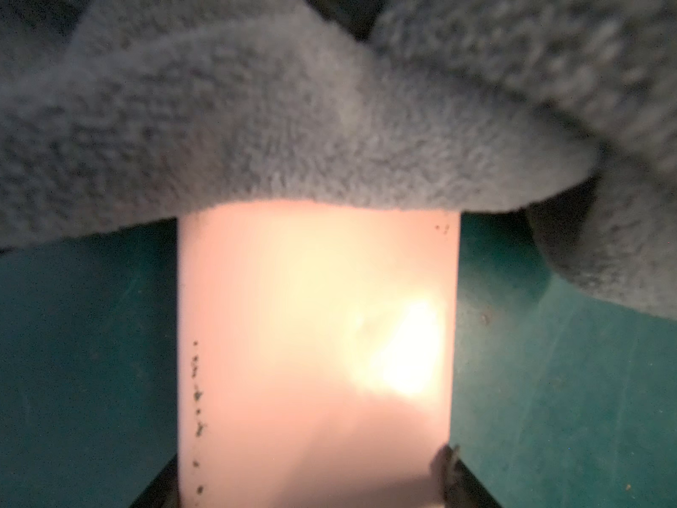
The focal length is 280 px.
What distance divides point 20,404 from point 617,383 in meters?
0.215

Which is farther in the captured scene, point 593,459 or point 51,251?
point 593,459

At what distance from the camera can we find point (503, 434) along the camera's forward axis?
0.372 feet

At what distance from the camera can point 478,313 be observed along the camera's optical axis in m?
0.108

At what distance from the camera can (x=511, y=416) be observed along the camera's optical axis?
114mm

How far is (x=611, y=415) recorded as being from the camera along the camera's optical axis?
122 mm

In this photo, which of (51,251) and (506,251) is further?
(506,251)

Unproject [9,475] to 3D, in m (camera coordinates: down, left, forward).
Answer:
(0.068, 0.107, 0.082)

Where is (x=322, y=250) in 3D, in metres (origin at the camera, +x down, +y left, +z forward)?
(-0.001, 0.004, 0.068)

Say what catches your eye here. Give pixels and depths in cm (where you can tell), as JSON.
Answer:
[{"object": "case", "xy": [313, 352], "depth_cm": 6.9}, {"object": "cloth", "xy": [260, 132]}]

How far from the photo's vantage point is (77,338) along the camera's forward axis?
8.3 centimetres

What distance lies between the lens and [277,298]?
0.066 m

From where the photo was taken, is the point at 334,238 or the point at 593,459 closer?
the point at 334,238

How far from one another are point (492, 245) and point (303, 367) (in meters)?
0.080

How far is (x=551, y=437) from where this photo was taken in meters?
0.118

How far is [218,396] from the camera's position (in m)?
0.066

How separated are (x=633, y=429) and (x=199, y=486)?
0.164 metres
